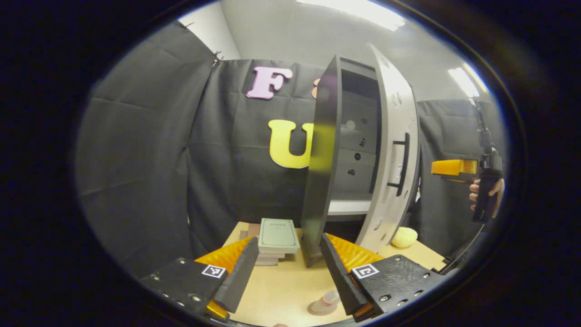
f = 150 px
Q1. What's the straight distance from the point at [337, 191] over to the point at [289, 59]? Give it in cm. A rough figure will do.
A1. It's about 123 centimeters.

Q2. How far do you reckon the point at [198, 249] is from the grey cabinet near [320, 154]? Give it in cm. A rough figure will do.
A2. The distance is about 113 centimeters.

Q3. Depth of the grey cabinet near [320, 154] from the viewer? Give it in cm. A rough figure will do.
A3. It's 55 centimeters away.

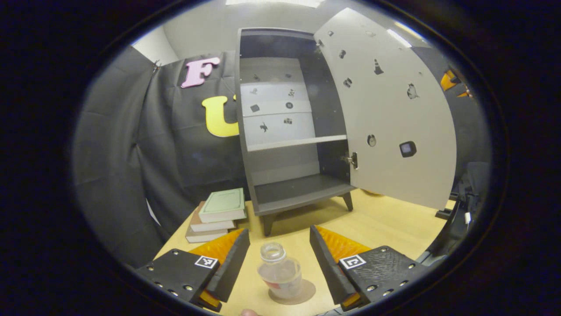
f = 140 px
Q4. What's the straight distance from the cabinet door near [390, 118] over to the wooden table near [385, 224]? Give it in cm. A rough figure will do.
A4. It's about 41 centimeters.

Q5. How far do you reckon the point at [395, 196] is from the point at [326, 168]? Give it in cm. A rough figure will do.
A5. The distance is about 40 centimeters.

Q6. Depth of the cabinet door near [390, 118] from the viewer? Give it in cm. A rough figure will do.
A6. It's 28 centimeters away.

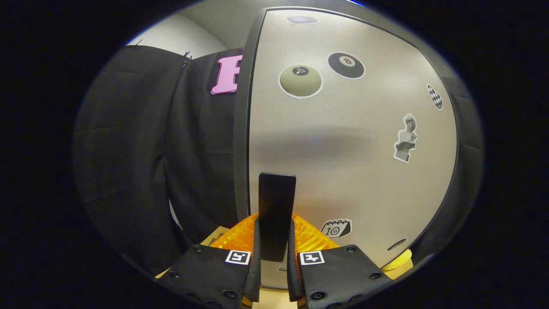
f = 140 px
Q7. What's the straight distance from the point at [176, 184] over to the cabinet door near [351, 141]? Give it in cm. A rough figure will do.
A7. It's about 99 centimeters.

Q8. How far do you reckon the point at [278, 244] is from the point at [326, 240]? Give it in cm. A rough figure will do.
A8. The distance is about 6 centimeters.

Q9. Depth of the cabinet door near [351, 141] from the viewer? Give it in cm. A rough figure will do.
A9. It's 13 centimeters away.

